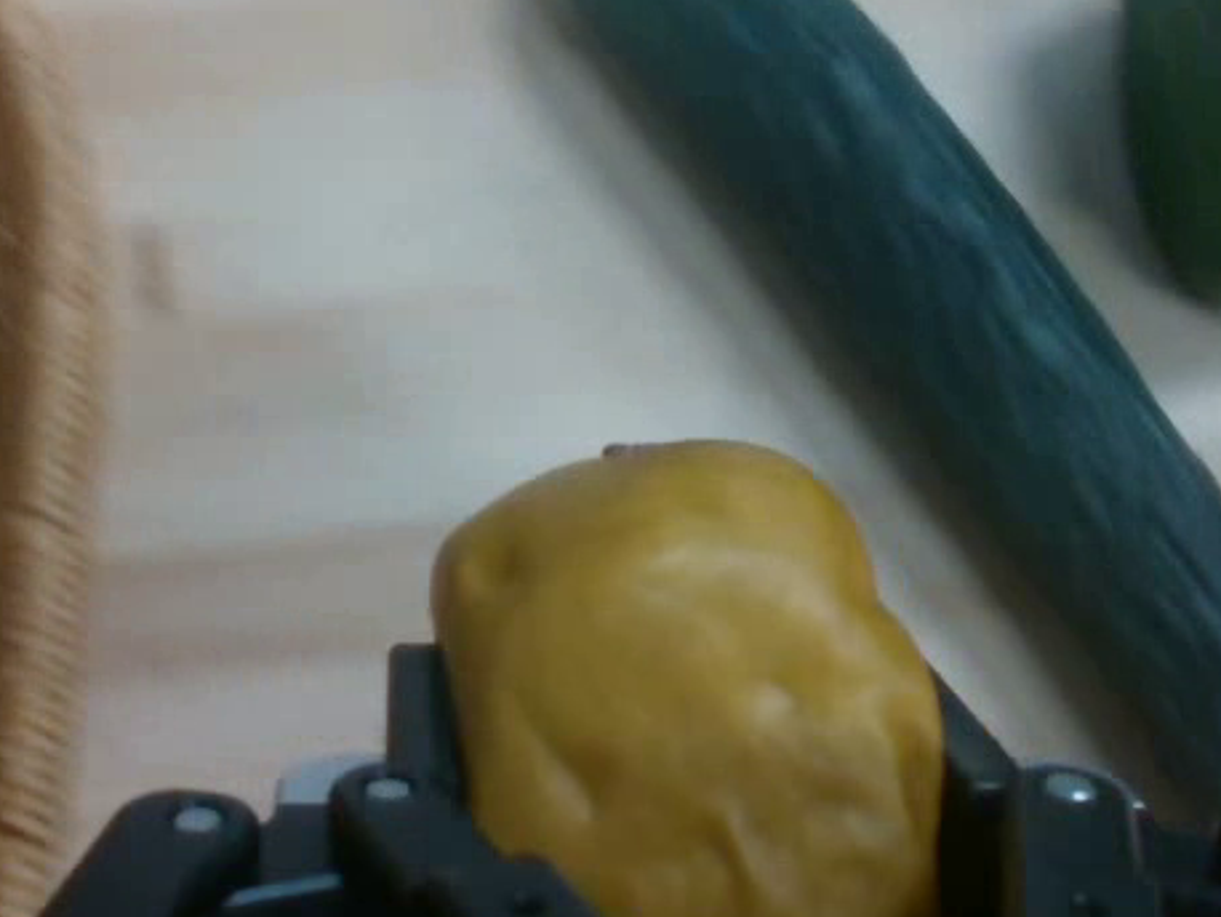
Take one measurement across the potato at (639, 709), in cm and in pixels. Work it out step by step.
True size ≈ 4.4 cm
Endpoints: (457, 709), (939, 709)
Size in pixels = 939 - 457 = 482 px
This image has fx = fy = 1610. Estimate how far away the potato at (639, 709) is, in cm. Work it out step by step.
Depth = focal length * true size / size in pixels = 1610 * 4.4 / 482 = 14.7 cm
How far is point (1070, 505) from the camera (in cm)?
27.5
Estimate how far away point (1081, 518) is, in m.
0.274
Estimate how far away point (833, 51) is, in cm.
30.3
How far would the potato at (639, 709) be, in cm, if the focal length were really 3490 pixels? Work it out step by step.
Depth = focal length * true size / size in pixels = 3490 * 4.4 / 482 = 31.9 cm
